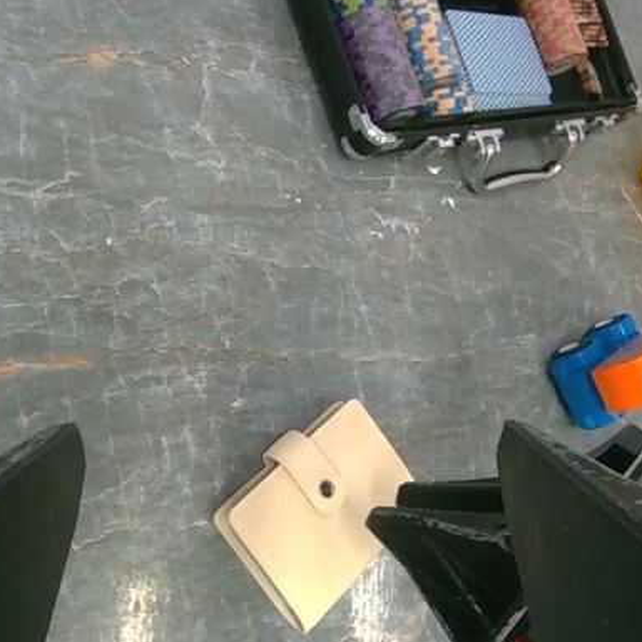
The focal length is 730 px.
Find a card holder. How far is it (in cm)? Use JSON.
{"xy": [290, 522], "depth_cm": 36.3}
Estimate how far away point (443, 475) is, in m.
0.446
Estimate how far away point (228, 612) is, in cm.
35.9
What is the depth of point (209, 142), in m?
0.412
